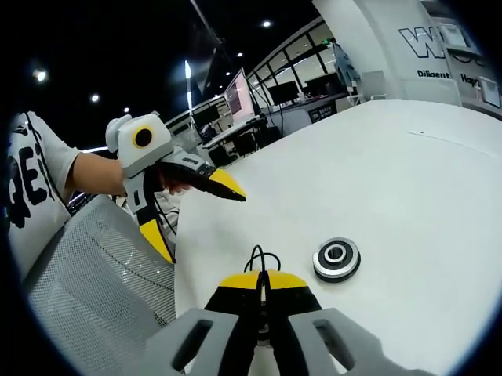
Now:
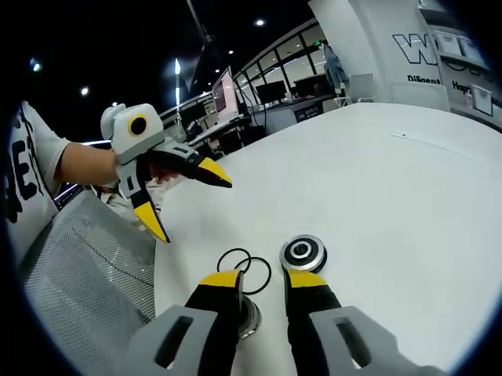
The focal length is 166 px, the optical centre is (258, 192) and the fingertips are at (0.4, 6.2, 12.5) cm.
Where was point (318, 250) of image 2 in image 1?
[352, 253]
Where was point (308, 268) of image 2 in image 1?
[343, 273]
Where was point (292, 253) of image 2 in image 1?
[326, 257]
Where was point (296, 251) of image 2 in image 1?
[330, 255]
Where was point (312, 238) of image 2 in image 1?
[346, 241]
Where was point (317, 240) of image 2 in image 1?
[351, 243]
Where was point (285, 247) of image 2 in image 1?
[318, 251]
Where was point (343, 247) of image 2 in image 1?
[375, 249]
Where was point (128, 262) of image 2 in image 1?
[143, 263]
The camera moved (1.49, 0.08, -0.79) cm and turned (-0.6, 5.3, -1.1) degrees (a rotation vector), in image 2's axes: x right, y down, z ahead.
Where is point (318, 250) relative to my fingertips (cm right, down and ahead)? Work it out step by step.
In image 1: (352, 253)
Lens distortion: too large to triangulate
Estimated depth ≈ 13.2 cm
Right of the camera ≈ 5.2 cm
Down from the camera ≈ 5.1 cm
Offset = (right, down, depth) − fingertips = (5.2, 5.1, 13.2) − (0.4, 6.2, 12.5) = (4.8, -1.1, 0.7) cm
Between the fingers? maybe
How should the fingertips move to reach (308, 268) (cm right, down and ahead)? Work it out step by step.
In image 1: (343, 273)
Lens distortion: too large to triangulate
Estimated depth ≈ 12.2 cm
Right of the camera ≈ 4.2 cm
Down from the camera ≈ 6.3 cm
Offset = (right, down, depth) − fingertips = (4.2, 6.3, 12.2) − (0.4, 6.2, 12.5) = (3.8, 0.1, -0.3) cm
Between the fingers? maybe
